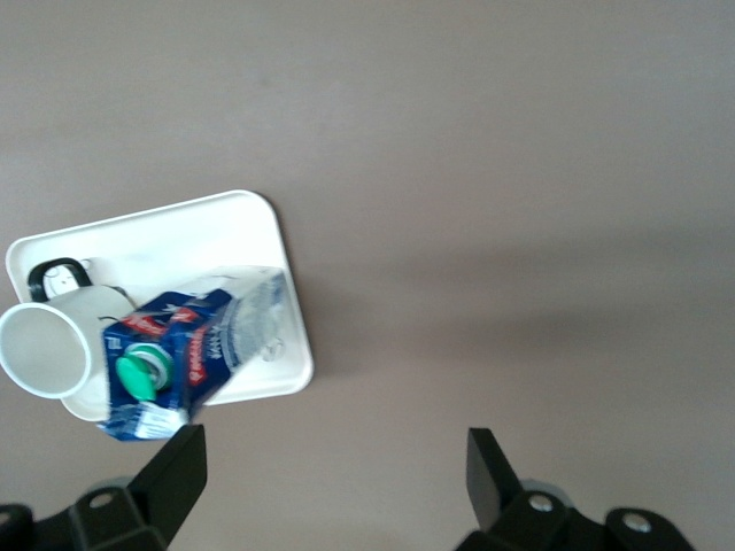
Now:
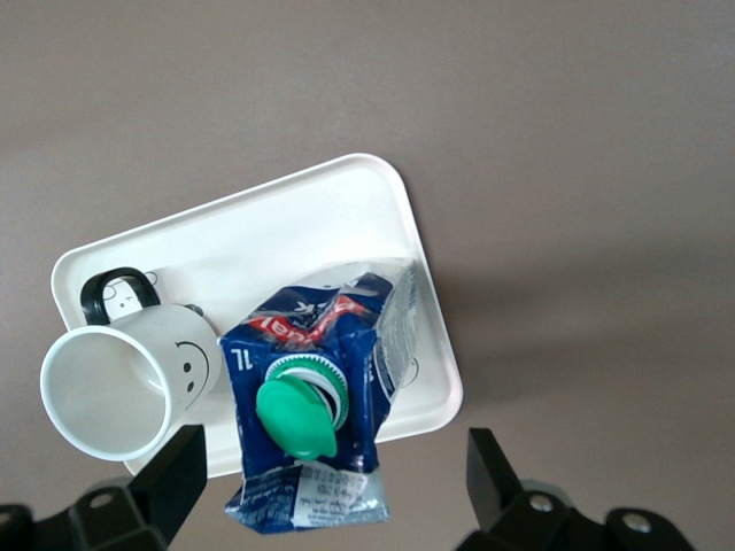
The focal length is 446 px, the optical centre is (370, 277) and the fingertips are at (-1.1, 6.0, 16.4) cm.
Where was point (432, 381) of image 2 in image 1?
[293, 358]
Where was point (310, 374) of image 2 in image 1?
[147, 355]
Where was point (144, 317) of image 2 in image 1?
[76, 297]
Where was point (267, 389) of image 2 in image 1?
[119, 362]
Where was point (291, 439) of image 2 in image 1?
[133, 389]
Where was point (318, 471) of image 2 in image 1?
[152, 408]
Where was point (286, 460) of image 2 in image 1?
[135, 401]
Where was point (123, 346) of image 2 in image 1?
[57, 318]
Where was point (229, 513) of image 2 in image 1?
[100, 428]
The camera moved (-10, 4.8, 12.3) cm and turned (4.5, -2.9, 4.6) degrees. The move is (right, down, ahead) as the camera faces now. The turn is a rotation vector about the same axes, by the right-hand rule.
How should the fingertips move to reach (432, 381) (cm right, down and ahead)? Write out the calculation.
Same point in image 1: (293, 358)
Lens distortion: small
With the camera's turn undone = (293, 358) rotated by (-4.5, 2.9, -4.6) degrees = (323, 399)
Parallax in x = 323 − 432 = -109 px
Pixels from centre = 323 − 370 = -47 px
Depth = (focal length × move right − pixels from centre × move ahead) / parallax = (446 × (-10) − (-47) × 12.3) / (-109) = (-4460 − (-578.1)) / (-109) = -3881.9 / (-109) = 35.6 cm
Right of the camera = (x − centre x) × depth / focal length = (432 − 370) × 35.6 / 446 = 4.9 cm
Down from the camera = (y − centre y) × depth / focal length = (381 − 277) × 35.6 / 446 = 8.3 cm
Offset = (right, down, depth) − fingertips = (4.9, 8.3, 35.6) − (-1.1, 6.0, 16.4) = (6.0, 2.3, 19.2) cm
Is that point where the fingertips would close? no
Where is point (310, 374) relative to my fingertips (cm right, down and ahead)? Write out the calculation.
Same point in image 1: (147, 355)
Lens distortion: small
With the camera's turn undone = (147, 355) rotated by (-4.5, 2.9, -4.6) degrees = (179, 406)
Parallax in x = 179 − 310 = -131 px
Pixels from centre = 179 − 370 = -191 px
Depth = (focal length × move right − pixels from centre × move ahead) / parallax = (446 × (-10) − (-191) × 12.3) / (-131) = (-4460 − (-2349.3)) / (-131) = -2110.7 / (-131) = 16.1 cm
Right of the camera = (x − centre x) × depth / focal length = (310 − 370) × 16.1 / 446 = -2.2 cm
Down from the camera = (y − centre y) × depth / focal length = (374 − 277) × 16.1 / 446 = 3.5 cm
Offset = (right, down, depth) − fingertips = (-2.2, 3.5, 16.1) − (-1.1, 6.0, 16.4) = (-1.1, -2.5, -0.3) cm
Is that point where the fingertips would close? no
